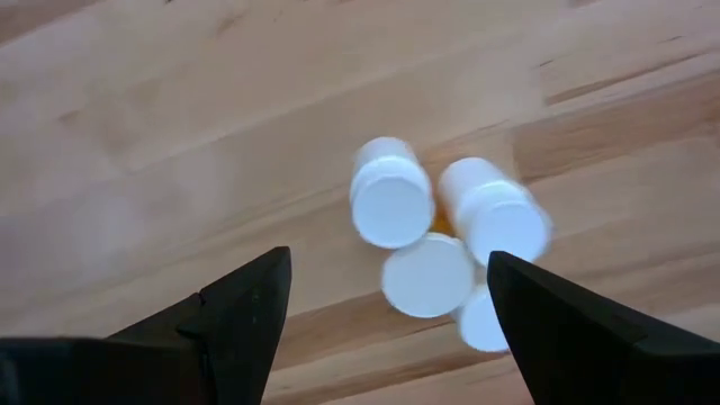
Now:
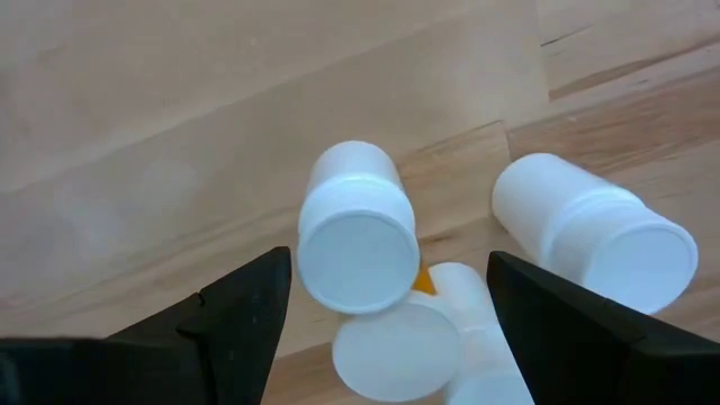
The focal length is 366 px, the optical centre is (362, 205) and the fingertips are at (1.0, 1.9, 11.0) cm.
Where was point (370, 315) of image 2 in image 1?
[405, 248]
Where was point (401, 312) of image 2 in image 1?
[425, 246]
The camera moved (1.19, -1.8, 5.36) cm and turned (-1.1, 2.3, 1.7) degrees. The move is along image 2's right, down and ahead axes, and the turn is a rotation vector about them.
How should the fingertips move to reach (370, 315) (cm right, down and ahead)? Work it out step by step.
Same point in image 1: (405, 248)
Lens distortion: small
Corrected for the turn = (405, 248) rotated by (1.1, -2.3, -1.7) degrees = (391, 240)
Parallax in y = 240 - 315 = -75 px
Pixels from centre = 240 - 205 = 35 px
Depth = (focal length × move down - pixels from centre × move ahead) / parallax = (366 × (-1.8) - 35 × 5.36) / (-75) = (-658.8 - 187.6) / (-75) = -846.4 / (-75) = 11.3 cm
Right of the camera = (x - centre x) × depth / focal length = (370 - 362) × 11.3 / 366 = 0.2 cm
Down from the camera = (y - centre y) × depth / focal length = (315 - 205) × 11.3 / 366 = 3.4 cm
Offset = (right, down, depth) - fingertips = (0.2, 3.4, 11.3) - (1.0, 1.9, 11.0) = (-0.8, 1.5, 0.3) cm
Would closing now pinch that exact spot? maybe
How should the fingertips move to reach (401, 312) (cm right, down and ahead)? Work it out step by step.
Same point in image 1: (425, 246)
Lens distortion: small
Corrected for the turn = (425, 246) rotated by (1.1, -2.3, -1.7) degrees = (411, 237)
Parallax in y = 237 - 312 = -75 px
Pixels from centre = 237 - 205 = 32 px
Depth = (focal length × move down - pixels from centre × move ahead) / parallax = (366 × (-1.8) - 32 × 5.36) / (-75) = (-658.8 - 171.52) / (-75) = -830.32 / (-75) = 11.1 cm
Right of the camera = (x - centre x) × depth / focal length = (401 - 362) × 11.1 / 366 = 1.2 cm
Down from the camera = (y - centre y) × depth / focal length = (312 - 205) × 11.1 / 366 = 3.2 cm
Offset = (right, down, depth) - fingertips = (1.2, 3.2, 11.1) - (1.0, 1.9, 11.0) = (0.2, 1.3, 0.1) cm
Would closing now pinch that exact spot? maybe
